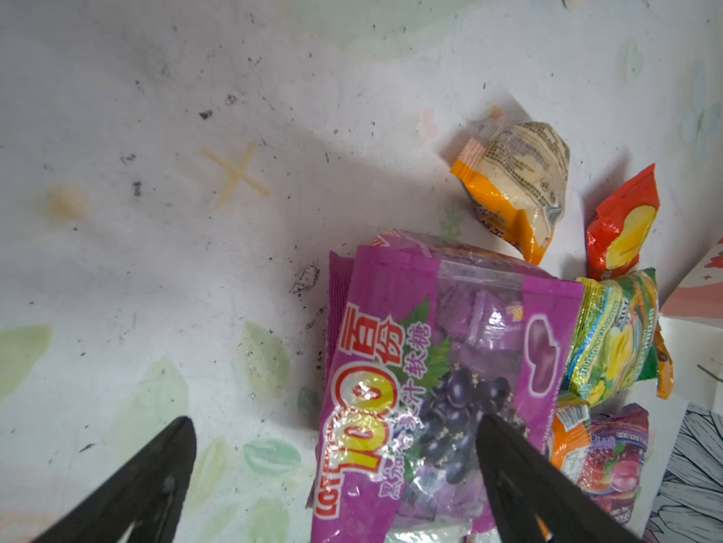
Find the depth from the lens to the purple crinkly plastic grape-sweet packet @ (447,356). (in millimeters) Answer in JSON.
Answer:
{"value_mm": 127}
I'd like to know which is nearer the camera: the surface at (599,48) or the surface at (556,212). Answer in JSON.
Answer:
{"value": "surface at (556,212)"}
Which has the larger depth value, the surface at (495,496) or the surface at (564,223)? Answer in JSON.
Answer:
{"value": "surface at (564,223)"}
